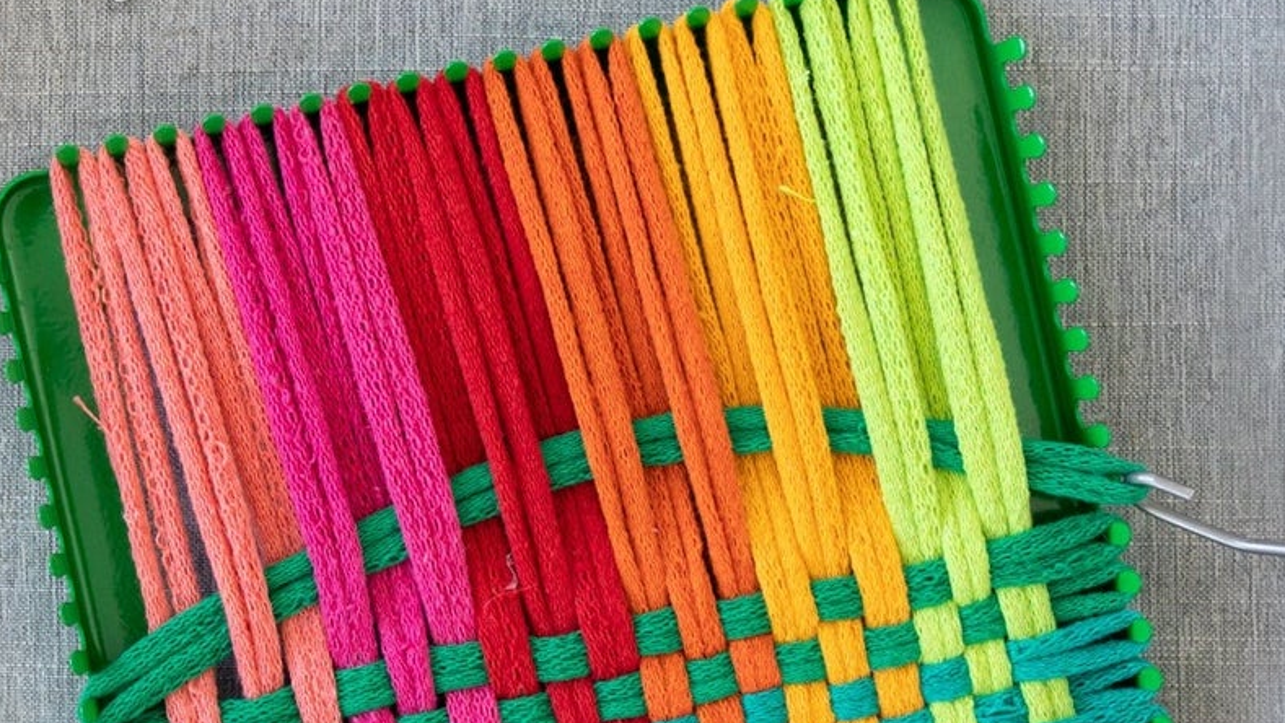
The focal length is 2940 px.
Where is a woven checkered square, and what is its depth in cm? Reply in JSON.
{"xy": [606, 570], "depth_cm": 49.8}
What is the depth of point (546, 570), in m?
0.496
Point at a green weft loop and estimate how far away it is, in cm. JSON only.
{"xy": [479, 502], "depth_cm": 49.8}
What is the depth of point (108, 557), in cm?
50.8
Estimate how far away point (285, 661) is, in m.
0.500
